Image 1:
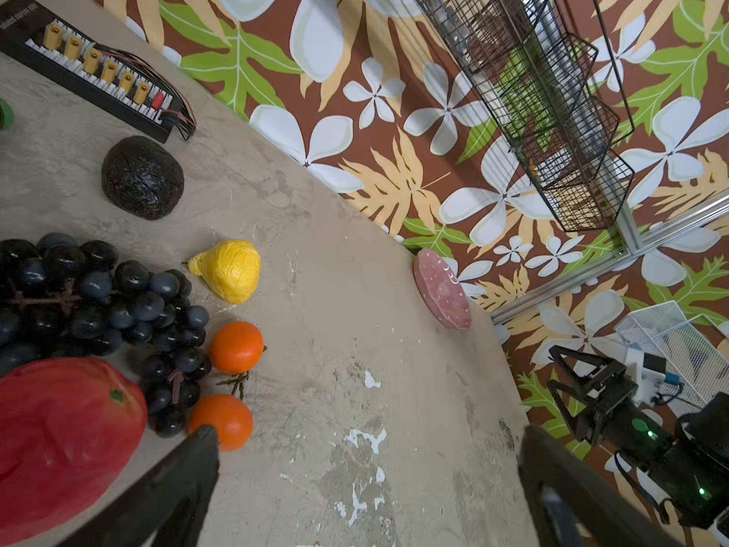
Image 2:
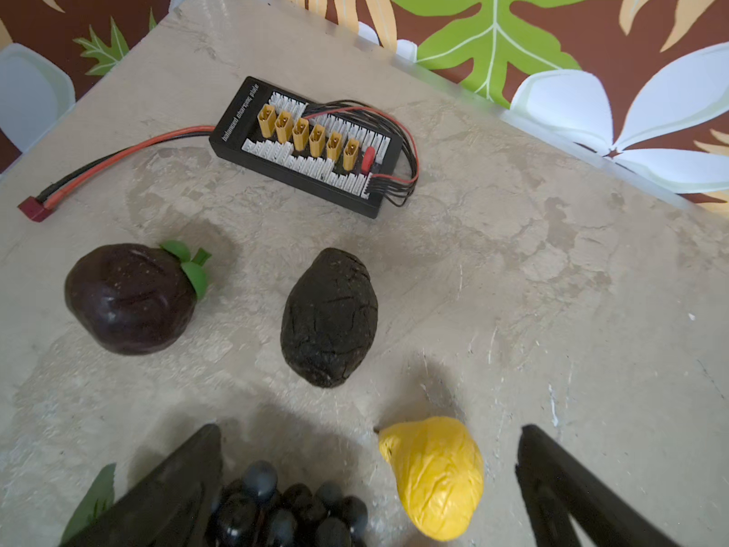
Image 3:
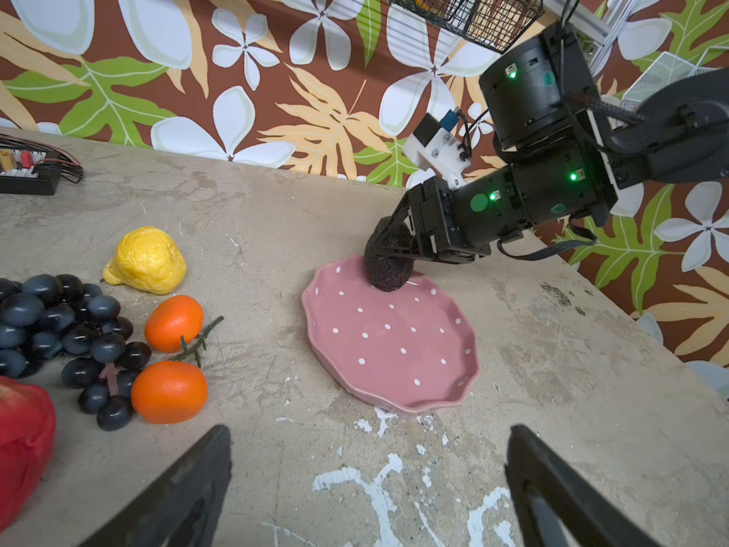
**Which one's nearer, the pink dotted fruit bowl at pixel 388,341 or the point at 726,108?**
The point at 726,108.

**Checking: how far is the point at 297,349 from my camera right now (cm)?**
Roughly 29 cm.

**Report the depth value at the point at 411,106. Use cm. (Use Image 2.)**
Roughly 28 cm.

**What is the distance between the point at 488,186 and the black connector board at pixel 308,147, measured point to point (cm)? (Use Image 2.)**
Roughly 16 cm.

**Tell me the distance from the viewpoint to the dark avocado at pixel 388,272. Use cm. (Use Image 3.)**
Roughly 35 cm.

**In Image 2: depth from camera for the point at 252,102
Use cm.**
Roughly 24 cm.

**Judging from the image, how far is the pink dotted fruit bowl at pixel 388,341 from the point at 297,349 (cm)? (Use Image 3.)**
Roughly 9 cm.

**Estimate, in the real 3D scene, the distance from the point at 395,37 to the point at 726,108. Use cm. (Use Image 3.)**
Roughly 50 cm.

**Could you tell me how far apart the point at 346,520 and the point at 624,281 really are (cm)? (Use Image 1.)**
Roughly 85 cm.

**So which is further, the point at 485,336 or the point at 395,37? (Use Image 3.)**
The point at 395,37.

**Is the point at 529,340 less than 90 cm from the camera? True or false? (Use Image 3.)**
True.

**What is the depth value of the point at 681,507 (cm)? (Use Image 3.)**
Roughly 29 cm.

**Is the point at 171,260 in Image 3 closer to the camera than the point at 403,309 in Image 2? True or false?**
False.

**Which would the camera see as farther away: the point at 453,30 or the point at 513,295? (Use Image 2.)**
The point at 453,30.

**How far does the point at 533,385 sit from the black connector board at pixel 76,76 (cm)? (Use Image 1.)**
Roughly 101 cm.

